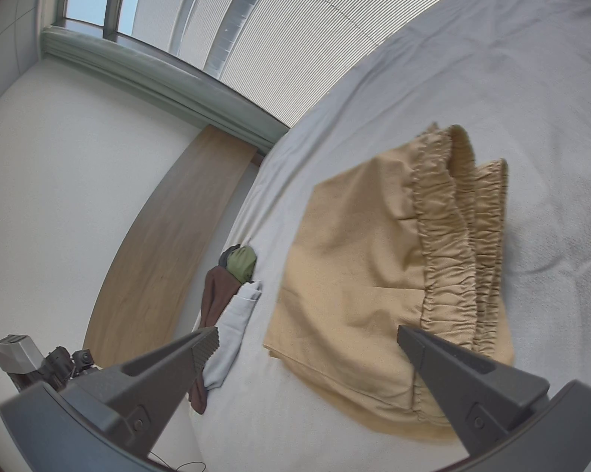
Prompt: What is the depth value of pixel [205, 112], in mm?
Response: 1038 mm.

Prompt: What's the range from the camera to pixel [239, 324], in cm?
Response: 36.9 cm.

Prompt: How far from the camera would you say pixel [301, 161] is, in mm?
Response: 511 mm.

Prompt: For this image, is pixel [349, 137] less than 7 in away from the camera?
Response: Nope.

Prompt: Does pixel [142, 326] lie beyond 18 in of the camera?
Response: Yep.

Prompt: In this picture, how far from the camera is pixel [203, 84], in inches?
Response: 35.1 in.

